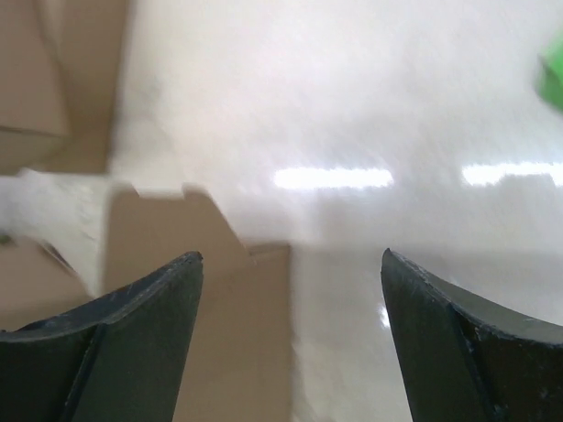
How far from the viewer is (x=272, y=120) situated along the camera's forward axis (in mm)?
257

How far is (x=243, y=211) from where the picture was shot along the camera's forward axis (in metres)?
0.274

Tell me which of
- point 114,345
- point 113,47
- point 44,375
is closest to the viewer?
point 44,375

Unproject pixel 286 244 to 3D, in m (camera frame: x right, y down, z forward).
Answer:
(0.004, 0.024, 0.255)

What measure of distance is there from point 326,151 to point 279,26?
0.318 ft

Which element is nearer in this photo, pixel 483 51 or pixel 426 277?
pixel 426 277

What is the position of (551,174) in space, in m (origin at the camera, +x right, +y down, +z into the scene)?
(0.131, -0.018, 0.169)

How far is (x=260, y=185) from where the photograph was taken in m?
0.265

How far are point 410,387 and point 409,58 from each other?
6.86 inches

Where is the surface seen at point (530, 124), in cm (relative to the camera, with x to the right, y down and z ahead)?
(12.3, -4.3, 17.3)

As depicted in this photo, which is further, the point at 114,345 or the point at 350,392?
the point at 350,392

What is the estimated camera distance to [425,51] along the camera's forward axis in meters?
0.199

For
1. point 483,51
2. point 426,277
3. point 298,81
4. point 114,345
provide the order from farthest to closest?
point 298,81 → point 483,51 → point 426,277 → point 114,345

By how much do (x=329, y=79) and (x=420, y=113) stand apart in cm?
6.4

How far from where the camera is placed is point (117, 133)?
35.7 cm

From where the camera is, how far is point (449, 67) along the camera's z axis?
19.3 cm

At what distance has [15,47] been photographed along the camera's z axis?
10.67 inches

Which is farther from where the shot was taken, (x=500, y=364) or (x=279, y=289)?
(x=279, y=289)

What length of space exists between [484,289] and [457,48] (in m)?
0.131

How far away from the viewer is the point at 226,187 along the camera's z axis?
0.929 feet

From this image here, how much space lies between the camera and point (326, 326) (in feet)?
0.785

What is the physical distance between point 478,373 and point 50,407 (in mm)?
79

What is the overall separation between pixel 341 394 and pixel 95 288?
0.288 meters
